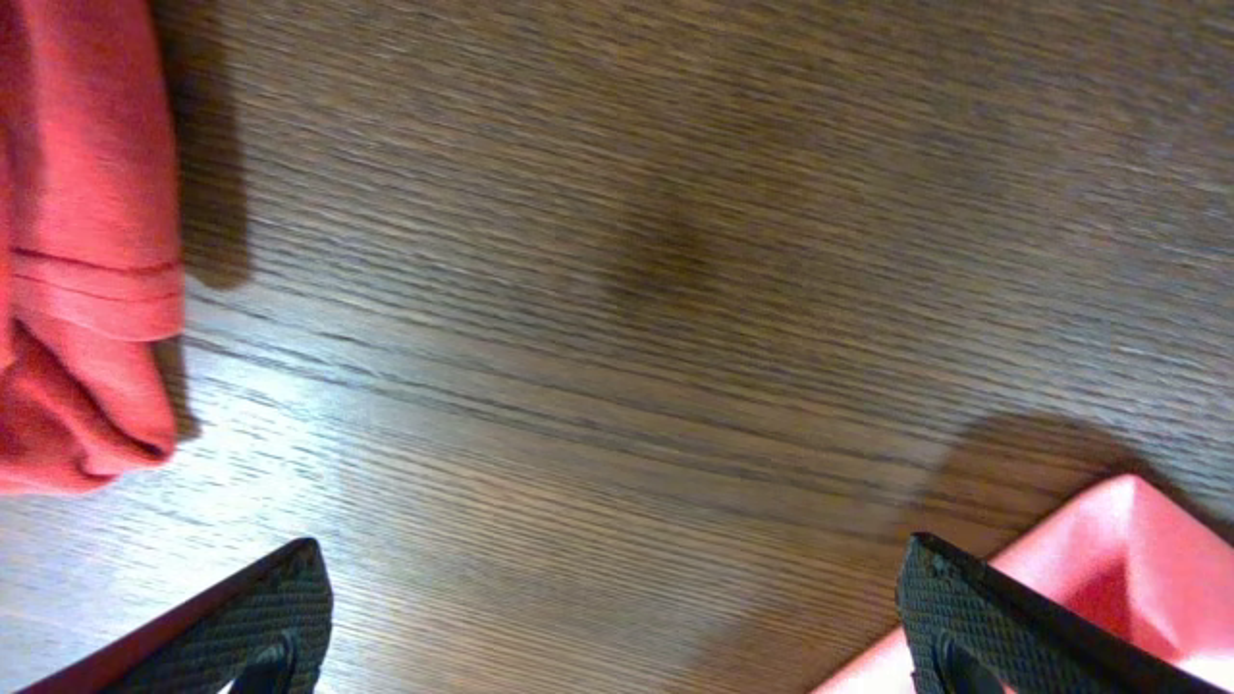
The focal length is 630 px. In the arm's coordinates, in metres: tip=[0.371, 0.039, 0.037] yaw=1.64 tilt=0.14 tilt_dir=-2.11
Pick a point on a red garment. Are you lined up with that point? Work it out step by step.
Red garment: at (91, 272)
Where the gripper would land: (638, 426)
Gap right in the picture ~ -0.103 m
Gap up in the picture ~ 0.036 m
Picture right, in the arm's axes = (cos(yaw), sin(yaw)) = (cos(1.64), sin(1.64)) = (-0.069, 0.998)
Picture up, in the arm's axes = (-sin(yaw), cos(yaw)) = (-0.998, -0.069)
Move = gap right * picture right + gap up * picture up = -0.103 * (-0.069, 0.998) + 0.036 * (-0.998, -0.069) = (-0.029, -0.105) m
Target = tip + move = (0.371, 0.039) + (-0.029, -0.105) = (0.342, -0.066) m
Distance to move = sqrt((-0.029)**2 + (-0.105)**2) = 0.109 m
Lined up (within 0.02 m)? 0.109 >= 0.02, so no
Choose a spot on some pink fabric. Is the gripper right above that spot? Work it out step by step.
Pink fabric: at (1121, 558)
Where the gripper would land: (638, 426)
Gap right in the picture ~ 0.102 m
Gap up in the picture ~ -0.021 m
Picture right, in the arm's axes = (cos(yaw), sin(yaw)) = (cos(1.64), sin(1.64)) = (-0.069, 0.998)
Picture up, in the arm's axes = (-sin(yaw), cos(yaw)) = (-0.998, -0.069)
Move = gap right * picture right + gap up * picture up = 0.102 * (-0.069, 0.998) + (-0.021) * (-0.998, -0.069) = (0.014, 0.103) m
Target = tip + move = (0.371, 0.039) + (0.014, 0.103) = (0.385, 0.142) m
Distance to move = sqrt(0.014**2 + 0.103**2) = 0.104 m
Lined up (within 0.02 m)? 0.104 >= 0.02, so no
